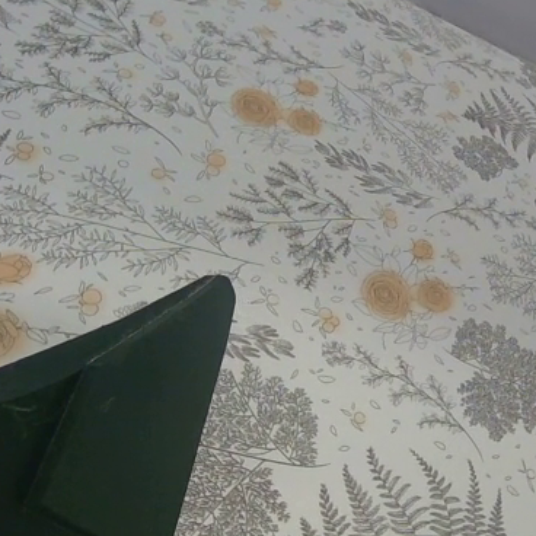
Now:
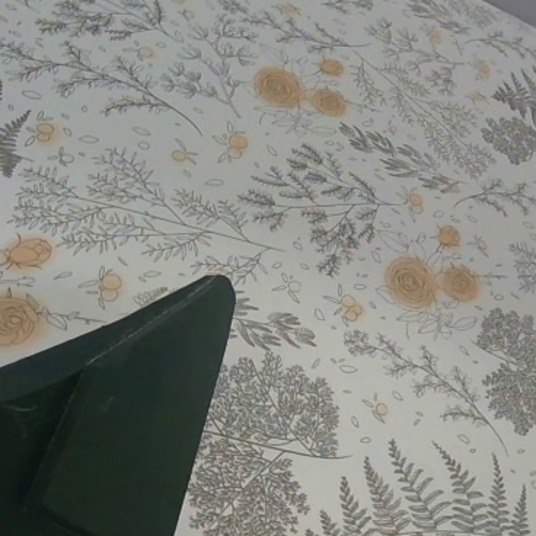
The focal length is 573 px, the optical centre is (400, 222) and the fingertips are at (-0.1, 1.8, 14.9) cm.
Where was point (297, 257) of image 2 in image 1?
[275, 271]
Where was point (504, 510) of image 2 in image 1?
[480, 514]
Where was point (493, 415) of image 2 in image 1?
[468, 422]
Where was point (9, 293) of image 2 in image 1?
out of view
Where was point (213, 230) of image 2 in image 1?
[192, 246]
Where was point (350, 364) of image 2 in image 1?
[328, 375]
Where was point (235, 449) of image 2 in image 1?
[215, 459]
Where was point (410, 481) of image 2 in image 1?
[389, 488]
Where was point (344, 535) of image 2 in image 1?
out of view
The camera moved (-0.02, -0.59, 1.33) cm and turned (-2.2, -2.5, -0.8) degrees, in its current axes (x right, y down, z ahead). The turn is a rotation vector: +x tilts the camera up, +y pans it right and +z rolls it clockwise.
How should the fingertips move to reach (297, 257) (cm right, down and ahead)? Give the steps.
Match in image 1: (275, 271)
Lens distortion: small, but the parallax is too slight for a reliable depth
Estimated depth ≈ 37.7 cm
Right of the camera = (x − centre x) × depth ÷ focal length = (297 − 400) × 37.7 ÷ 573 = -6.8 cm
Down from the camera = (y − centre y) × depth ÷ focal length = (257 − 222) × 37.7 ÷ 573 = 2.3 cm
Offset = (right, down, depth) − fingertips = (-6.8, 2.3, 37.7) − (-0.1, 1.8, 14.9) = (-6.7, 0.5, 22.8) cm
Between the fingers? no
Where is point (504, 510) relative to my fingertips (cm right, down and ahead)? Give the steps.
Match in image 1: (480, 514)
Lens distortion: small
Without the rotation = (480, 514) rotated by (2.2, 2.5, 0.8) degrees = (500, 490)
Parallax in y = 490 − 510 = -20 px
Pixels from centre = 490 − 222 = 268 px
Depth = (focal length × move down − pixels from centre × move ahead) ÷ parallax = (573 × (-0.59) − 268 × 1.33) ÷ (-20) = (-338.07 − 356.44) ÷ (-20) = -694.51 ÷ (-20) = 34.7 cm
Right of the camera ≈ 6.4 cm
Down from the camera ≈ 17.6 cm
Offset = (right, down, depth) − fingertips = (6.4, 17.6, 34.7) − (-0.1, 1.8, 14.9) = (6.5, 15.8, 19.8) cm
Between the fingers? no
